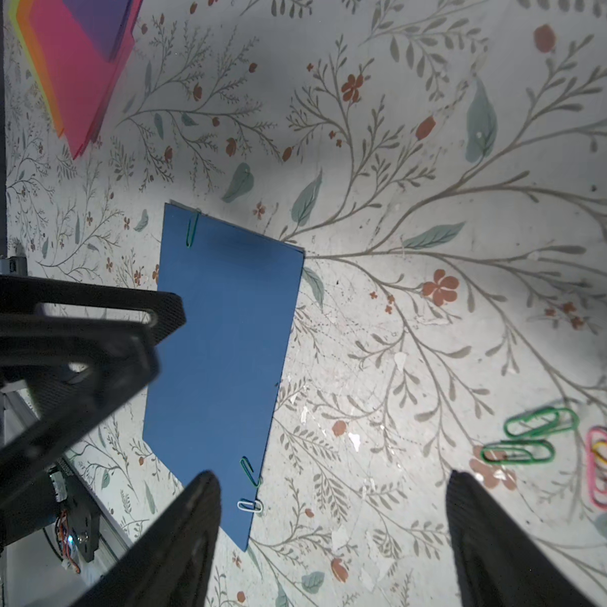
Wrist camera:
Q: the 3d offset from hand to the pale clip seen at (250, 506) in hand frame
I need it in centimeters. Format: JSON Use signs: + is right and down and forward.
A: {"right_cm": -6.3, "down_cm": 14.4, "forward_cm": 9.2}
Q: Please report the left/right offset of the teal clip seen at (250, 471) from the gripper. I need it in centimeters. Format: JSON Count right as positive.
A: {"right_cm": -6.2}
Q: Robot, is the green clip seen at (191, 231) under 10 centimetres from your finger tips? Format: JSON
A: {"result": false}
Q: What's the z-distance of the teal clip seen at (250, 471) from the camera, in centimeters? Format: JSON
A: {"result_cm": 23.9}
